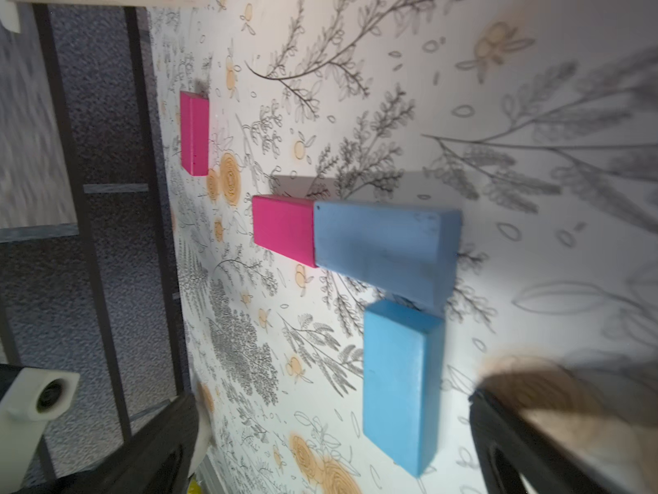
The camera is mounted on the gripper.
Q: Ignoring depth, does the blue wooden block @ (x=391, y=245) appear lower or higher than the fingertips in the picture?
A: higher
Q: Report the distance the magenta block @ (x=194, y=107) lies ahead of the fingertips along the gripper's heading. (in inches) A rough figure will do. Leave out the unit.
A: 7
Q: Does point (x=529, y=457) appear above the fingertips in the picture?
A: no
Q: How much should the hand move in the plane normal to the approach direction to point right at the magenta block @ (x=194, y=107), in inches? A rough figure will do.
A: left: 5, then up: 3
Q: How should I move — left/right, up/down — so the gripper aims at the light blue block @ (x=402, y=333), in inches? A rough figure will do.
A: right: 1, then up: 1
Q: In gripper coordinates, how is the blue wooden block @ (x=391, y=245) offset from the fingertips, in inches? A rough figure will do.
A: right: 1, then up: 2, then forward: 1
